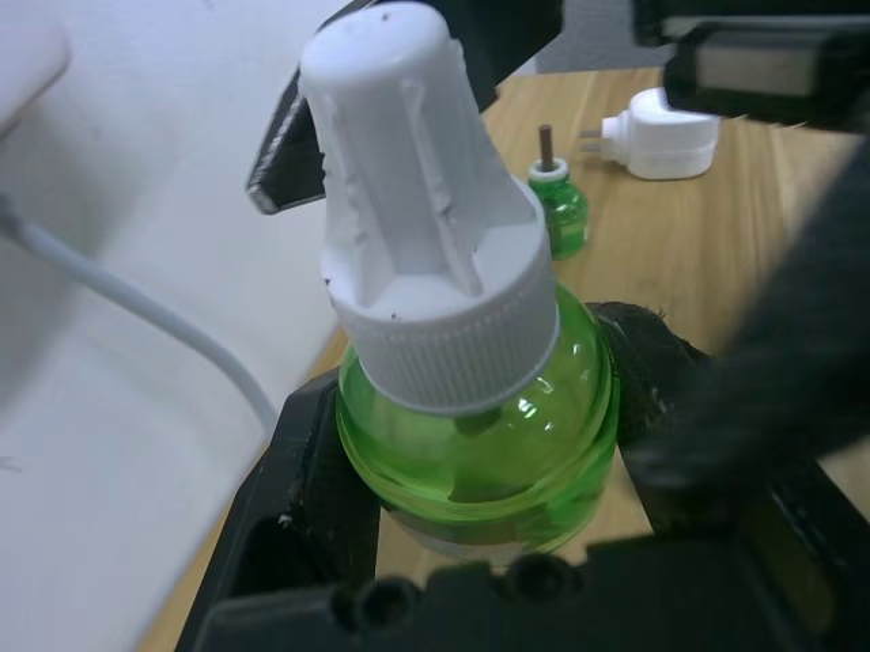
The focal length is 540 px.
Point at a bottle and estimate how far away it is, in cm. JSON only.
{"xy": [479, 401], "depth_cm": 6.5}
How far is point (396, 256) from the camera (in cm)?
6.1
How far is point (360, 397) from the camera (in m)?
0.07
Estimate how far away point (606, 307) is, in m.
0.09
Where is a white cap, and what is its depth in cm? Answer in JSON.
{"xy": [437, 265], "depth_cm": 6.1}
